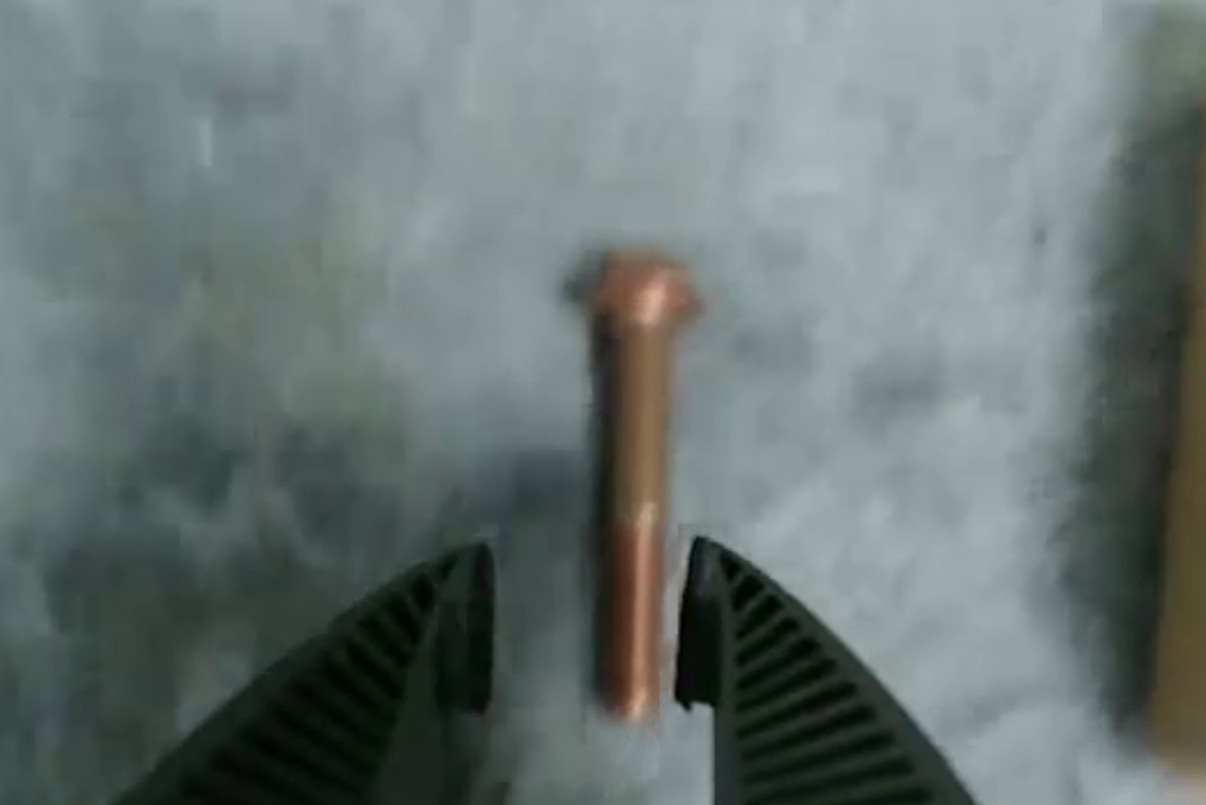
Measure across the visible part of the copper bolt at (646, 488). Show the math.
Actual size ~ 7.2 cm
Edge pixels: (633, 251), (659, 707)
Size in pixels = sqrt((659 - 633)**2 + (707 - 251)**2) = 457 px
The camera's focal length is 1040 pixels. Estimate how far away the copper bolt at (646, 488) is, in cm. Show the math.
Depth = focal length * actual size / size in pixels = 1040 * 7.2 / 457 = 16.4 cm
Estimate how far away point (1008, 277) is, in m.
0.195
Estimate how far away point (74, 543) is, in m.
0.149
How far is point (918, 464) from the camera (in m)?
0.174
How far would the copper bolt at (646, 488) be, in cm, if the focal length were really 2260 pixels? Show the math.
Depth = focal length * actual size / size in pixels = 2260 * 7.2 / 457 = 35.6 cm
